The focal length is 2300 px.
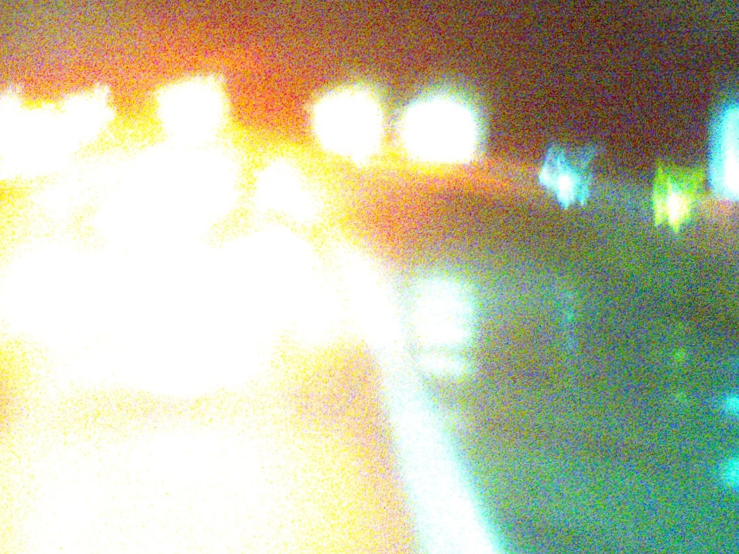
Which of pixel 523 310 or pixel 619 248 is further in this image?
pixel 523 310

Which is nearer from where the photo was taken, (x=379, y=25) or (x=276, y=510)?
(x=276, y=510)

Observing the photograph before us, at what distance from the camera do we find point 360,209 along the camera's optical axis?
71778mm

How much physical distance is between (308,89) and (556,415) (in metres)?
57.2

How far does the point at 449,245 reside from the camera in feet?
205

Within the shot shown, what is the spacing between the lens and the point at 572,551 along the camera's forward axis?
9711 mm

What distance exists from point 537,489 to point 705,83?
21663 mm

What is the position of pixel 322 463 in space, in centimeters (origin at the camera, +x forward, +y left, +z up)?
(1274, 26, -102)

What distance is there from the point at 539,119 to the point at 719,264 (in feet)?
98.5

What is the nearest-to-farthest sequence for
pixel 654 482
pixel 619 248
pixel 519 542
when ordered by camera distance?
pixel 519 542, pixel 654 482, pixel 619 248

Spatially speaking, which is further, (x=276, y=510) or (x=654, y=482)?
(x=654, y=482)

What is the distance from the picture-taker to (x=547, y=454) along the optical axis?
13.0 meters

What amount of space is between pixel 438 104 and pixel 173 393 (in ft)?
159

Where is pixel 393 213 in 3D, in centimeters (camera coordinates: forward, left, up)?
(6266, -64, 172)

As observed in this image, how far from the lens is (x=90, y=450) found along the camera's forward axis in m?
14.0

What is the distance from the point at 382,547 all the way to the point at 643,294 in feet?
76.6

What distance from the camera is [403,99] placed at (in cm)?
7195

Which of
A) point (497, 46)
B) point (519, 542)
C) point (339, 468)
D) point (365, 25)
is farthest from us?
point (365, 25)

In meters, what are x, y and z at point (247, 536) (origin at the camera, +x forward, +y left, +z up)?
(10.00, 0.53, -1.12)

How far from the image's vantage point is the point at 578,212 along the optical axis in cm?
4335

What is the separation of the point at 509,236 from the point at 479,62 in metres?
4.76

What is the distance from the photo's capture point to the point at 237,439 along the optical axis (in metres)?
14.1

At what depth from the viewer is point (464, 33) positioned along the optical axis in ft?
204
